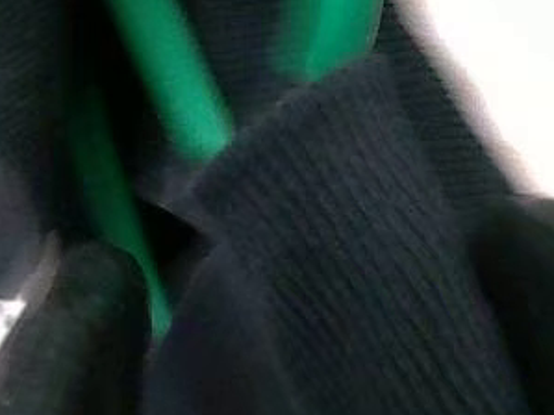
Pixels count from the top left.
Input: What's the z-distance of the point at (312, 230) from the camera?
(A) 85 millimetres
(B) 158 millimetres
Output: A
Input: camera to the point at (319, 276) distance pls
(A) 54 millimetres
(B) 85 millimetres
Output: B
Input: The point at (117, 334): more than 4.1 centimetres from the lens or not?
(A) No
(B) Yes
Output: B
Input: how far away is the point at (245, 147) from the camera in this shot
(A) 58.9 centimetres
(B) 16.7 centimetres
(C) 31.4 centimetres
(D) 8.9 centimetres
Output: D
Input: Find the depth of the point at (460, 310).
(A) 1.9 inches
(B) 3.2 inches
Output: B
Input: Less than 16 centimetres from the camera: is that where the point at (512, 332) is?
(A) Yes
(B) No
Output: A
